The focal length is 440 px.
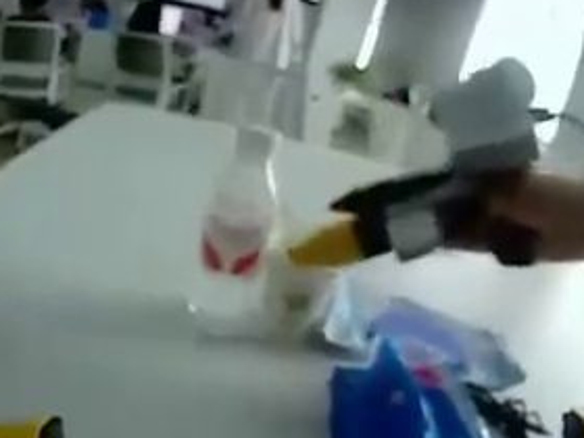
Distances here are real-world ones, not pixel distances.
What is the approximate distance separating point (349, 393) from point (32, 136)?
3100mm

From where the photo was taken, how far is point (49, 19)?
2222 mm

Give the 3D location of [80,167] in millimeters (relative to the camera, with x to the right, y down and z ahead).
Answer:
(-330, -81, 632)

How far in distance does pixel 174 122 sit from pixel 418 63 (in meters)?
4.757

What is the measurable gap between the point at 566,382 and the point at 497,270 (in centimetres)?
30.3

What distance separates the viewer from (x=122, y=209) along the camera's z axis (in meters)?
0.541

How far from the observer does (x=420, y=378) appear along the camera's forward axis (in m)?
0.323

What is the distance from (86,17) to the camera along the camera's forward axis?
3094mm

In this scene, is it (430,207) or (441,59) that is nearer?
(430,207)

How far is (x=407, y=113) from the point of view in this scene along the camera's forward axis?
5.964 ft

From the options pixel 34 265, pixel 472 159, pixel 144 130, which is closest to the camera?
pixel 472 159

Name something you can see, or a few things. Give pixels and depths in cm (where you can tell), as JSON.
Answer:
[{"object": "white table", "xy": [71, 409], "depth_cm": 24.7}, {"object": "clear water bottle", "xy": [238, 238]}]

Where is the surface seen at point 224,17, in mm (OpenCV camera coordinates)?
(-514, -1523, 3081)

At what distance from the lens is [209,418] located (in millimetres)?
280

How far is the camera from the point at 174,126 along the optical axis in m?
1.023

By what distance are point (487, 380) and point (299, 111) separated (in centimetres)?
157.0

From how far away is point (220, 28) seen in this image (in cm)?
310.8

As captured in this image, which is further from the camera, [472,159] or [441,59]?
[441,59]
